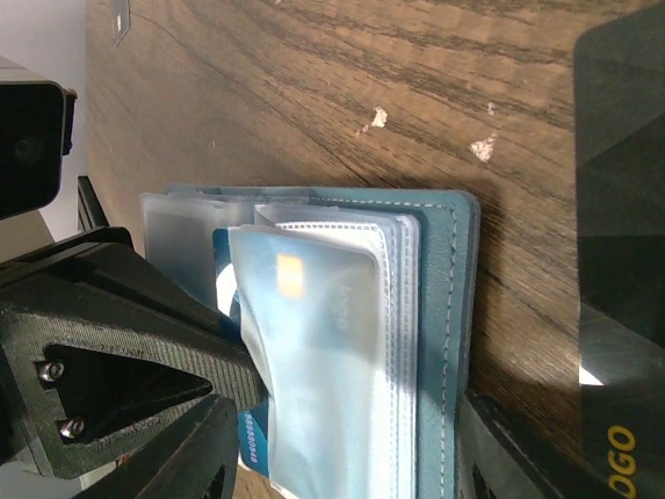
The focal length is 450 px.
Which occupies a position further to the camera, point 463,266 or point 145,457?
point 463,266

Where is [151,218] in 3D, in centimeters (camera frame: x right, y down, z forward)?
(-7.4, -1.2, 18.6)

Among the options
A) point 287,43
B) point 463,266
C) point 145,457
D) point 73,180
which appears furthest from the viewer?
point 73,180

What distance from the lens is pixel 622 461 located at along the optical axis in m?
0.072

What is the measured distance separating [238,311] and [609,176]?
102mm

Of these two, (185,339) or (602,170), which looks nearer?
(602,170)

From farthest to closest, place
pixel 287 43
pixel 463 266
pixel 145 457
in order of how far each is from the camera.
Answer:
pixel 287 43 → pixel 463 266 → pixel 145 457

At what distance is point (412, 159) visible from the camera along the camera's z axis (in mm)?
107

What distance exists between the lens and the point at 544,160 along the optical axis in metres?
0.081

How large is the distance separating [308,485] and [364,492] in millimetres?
24

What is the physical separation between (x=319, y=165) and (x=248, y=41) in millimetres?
67

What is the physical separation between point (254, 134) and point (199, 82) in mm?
65

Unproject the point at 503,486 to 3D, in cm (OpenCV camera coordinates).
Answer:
(2.9, 4.0, 7.5)

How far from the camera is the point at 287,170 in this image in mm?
155

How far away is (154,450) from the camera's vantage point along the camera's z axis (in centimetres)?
6.8

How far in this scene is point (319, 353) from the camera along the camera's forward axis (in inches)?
4.60

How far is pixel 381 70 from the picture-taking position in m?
0.114

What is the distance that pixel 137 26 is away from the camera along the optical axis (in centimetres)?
29.5

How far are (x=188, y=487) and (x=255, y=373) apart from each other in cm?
5.9

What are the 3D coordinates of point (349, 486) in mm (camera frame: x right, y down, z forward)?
(5, 62, 116)

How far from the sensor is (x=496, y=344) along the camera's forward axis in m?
0.091

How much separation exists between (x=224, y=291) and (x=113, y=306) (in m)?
0.033
